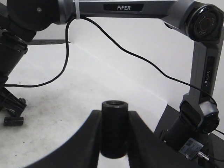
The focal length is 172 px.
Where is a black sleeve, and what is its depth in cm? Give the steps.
Location: (115, 128)
Endpoints: (113, 158), (115, 100)
Apparent size = √((115 - 113)² + (158 - 100)²) = 58 px
Actual size ≈ 3.5 cm
Depth = focal length × actual size / apparent size = 172 × 3.5 / 58 = 10.4 cm
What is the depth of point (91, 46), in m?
0.89
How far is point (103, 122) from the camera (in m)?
0.11
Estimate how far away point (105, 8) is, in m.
0.31
